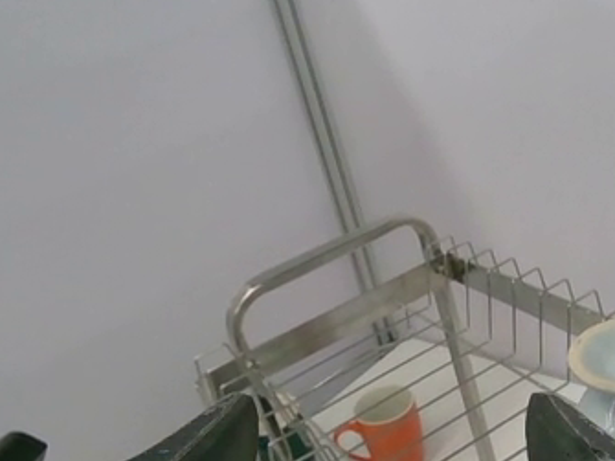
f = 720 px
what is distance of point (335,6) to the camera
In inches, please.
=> 39.6 inches
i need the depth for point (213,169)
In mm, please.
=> 1031 millimetres
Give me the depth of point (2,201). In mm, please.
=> 870 millimetres
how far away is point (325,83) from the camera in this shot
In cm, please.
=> 109.0 centimetres
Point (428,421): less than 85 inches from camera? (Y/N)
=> Y
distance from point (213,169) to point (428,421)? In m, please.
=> 0.464 metres
